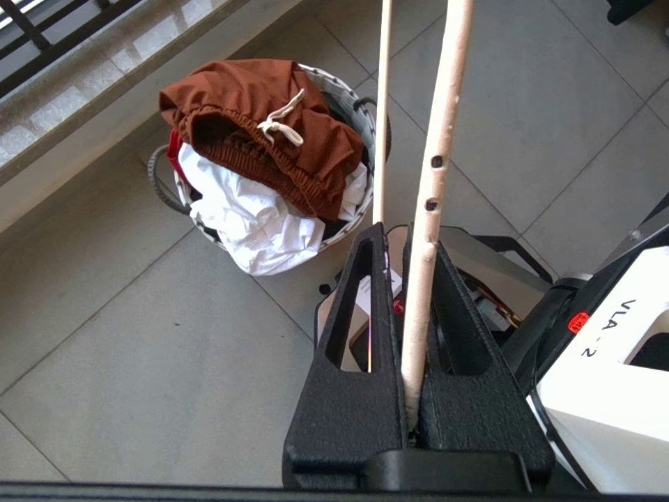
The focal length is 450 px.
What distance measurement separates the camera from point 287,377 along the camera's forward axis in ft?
3.685

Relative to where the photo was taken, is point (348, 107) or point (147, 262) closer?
point (348, 107)

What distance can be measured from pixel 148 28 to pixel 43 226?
52.4 centimetres

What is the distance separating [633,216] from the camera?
4.277 feet

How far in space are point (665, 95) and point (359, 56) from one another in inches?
38.00

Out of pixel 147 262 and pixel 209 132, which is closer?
pixel 209 132

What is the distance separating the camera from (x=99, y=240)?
43.11 inches

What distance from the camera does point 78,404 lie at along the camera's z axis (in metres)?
1.054

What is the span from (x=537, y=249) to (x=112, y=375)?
1.141 meters

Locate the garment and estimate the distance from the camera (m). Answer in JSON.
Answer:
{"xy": [263, 125], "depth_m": 0.692}

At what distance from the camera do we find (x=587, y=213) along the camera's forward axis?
128.4 centimetres

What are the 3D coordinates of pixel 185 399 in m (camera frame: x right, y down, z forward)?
(-0.355, 0.355, 1.086)

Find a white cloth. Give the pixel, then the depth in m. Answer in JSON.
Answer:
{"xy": [249, 216], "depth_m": 0.765}

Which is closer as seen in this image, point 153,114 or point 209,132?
point 209,132

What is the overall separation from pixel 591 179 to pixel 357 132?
2.664ft

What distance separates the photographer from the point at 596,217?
128.7cm

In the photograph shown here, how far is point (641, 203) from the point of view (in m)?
1.313

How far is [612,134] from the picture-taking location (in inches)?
51.83

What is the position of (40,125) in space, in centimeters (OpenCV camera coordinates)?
(-53.7, -22.9, 84.9)
